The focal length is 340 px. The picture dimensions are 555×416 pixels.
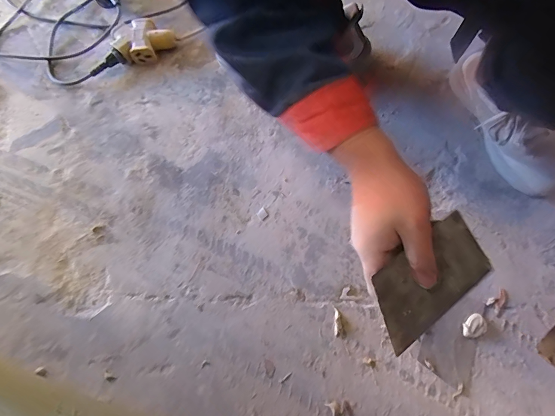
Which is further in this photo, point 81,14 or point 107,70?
point 81,14

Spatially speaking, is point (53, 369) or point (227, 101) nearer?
point (53, 369)

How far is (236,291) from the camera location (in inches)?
20.96

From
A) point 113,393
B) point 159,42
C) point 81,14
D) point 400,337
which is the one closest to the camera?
point 400,337

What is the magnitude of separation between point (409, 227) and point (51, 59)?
0.793 meters

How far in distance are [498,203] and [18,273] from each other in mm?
784

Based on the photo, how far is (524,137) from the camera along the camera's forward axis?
0.512m

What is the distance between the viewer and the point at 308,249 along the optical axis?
545 mm

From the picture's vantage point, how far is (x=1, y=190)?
0.632 metres

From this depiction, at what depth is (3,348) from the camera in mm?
529

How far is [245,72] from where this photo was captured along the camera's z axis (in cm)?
30.7

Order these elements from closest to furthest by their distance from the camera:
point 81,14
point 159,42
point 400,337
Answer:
point 400,337 → point 159,42 → point 81,14

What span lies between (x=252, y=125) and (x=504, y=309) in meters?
0.518

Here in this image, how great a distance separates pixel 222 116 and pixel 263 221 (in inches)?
8.96

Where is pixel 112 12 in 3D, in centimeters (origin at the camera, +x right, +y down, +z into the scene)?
(-36.4, -43.5, 79.1)

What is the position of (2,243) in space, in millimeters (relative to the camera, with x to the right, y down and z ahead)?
(-446, 59, 595)

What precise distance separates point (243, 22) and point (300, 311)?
1.267 feet

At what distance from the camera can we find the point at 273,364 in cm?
48.8

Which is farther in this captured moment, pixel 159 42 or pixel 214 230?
pixel 159 42

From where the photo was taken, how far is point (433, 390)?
1.513ft

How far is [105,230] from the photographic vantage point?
590mm

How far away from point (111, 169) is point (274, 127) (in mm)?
299

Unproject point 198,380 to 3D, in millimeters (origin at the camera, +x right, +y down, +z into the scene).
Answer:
(-109, 241, 487)
